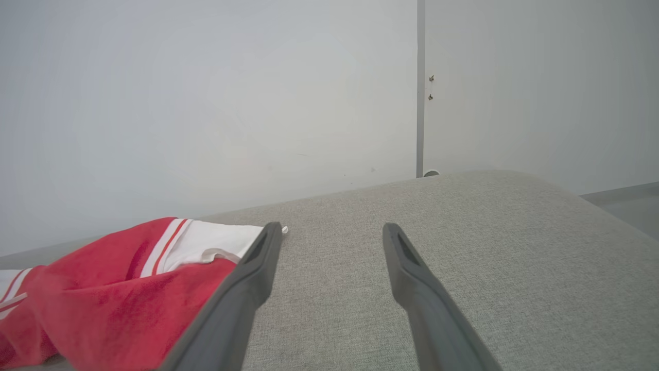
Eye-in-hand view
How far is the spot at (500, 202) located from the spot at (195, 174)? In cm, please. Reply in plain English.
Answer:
Measured point to point, the spot at (500, 202) and the spot at (195, 174) are 55.4 centimetres apart.
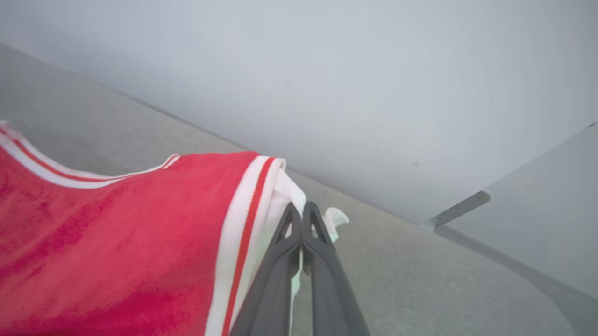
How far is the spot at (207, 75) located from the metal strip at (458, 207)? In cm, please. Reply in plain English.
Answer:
Measured point to point, the spot at (207, 75) and the metal strip at (458, 207) are 45.4 centimetres apart.
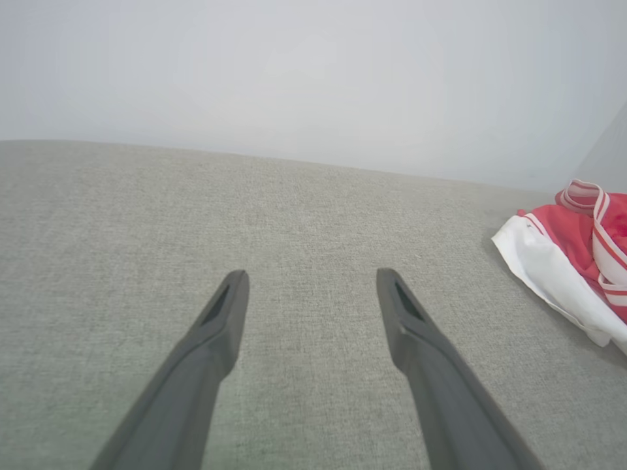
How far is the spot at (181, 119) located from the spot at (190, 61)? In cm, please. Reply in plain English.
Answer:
Measured point to point, the spot at (181, 119) and the spot at (190, 61) are 8.7 centimetres apart.
